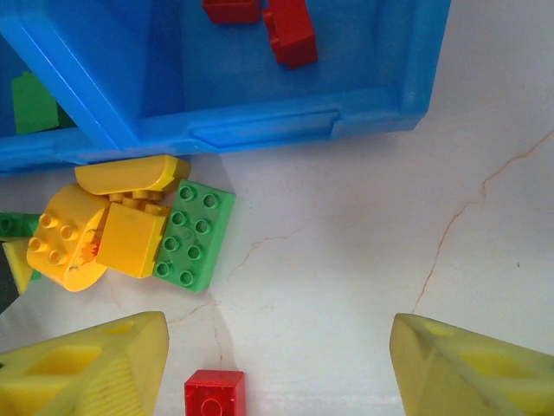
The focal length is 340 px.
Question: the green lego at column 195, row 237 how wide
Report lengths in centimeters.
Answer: 4 cm

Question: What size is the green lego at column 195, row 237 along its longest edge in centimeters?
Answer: 6 cm

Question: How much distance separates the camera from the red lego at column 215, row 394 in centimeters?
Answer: 20 cm

